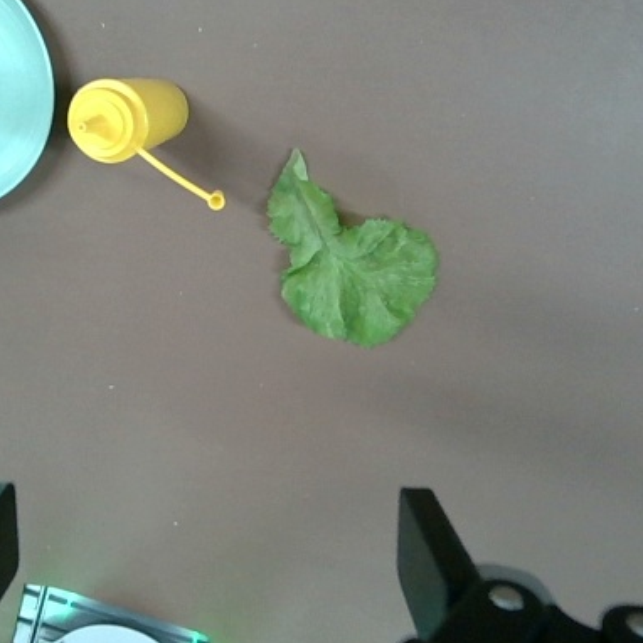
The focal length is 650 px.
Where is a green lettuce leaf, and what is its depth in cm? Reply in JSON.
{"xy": [356, 280], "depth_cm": 52.5}
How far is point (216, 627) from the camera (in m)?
0.654
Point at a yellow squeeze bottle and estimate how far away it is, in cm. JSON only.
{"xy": [120, 118], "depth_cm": 36.2}
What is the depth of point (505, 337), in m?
0.540
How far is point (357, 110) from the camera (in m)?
0.498
